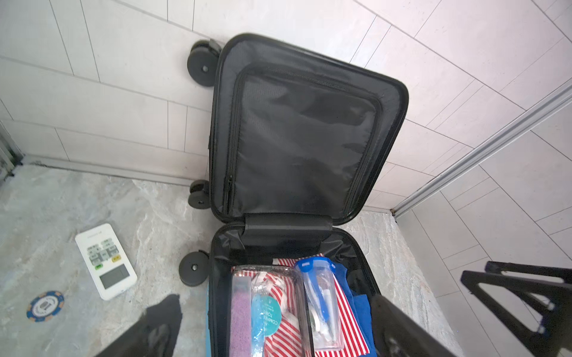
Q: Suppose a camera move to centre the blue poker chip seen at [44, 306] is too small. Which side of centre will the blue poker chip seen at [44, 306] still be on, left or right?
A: Left.
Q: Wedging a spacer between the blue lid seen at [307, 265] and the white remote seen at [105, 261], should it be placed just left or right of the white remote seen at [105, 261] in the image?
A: Right.
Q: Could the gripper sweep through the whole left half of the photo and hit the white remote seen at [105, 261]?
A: Yes.
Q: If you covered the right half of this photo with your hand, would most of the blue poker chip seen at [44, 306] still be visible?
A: Yes.
